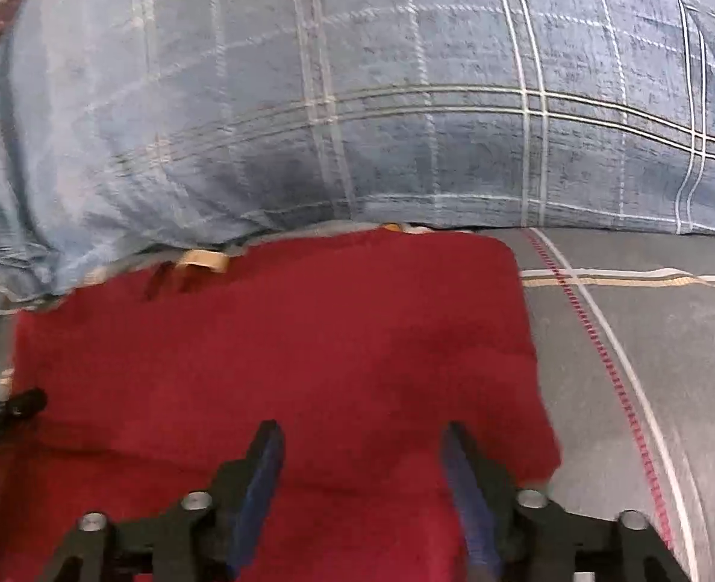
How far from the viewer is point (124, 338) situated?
207mm

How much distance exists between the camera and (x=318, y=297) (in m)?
0.186

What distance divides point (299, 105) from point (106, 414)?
24.1 cm

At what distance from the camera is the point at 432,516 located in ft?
0.350

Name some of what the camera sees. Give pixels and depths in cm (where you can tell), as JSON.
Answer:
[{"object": "large blue plaid pillow", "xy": [382, 100], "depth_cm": 24.1}, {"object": "grey striped bedsheet", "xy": [683, 401]}]

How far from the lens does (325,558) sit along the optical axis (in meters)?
0.105

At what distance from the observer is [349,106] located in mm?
246

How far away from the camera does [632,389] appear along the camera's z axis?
0.134 m

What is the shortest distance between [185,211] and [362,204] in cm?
15.9

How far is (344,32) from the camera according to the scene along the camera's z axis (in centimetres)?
22.4

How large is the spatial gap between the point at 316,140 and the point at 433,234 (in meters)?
0.125

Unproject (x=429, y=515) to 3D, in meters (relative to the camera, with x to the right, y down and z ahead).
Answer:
(0.025, 0.075, 0.107)

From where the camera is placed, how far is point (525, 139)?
0.234 meters

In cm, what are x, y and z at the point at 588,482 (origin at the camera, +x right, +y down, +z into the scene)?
(9.1, 7.2, 11.0)

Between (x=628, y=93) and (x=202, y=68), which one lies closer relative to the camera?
(x=628, y=93)

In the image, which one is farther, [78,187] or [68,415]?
[78,187]

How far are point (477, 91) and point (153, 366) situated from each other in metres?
0.271

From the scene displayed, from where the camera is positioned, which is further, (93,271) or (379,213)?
(93,271)
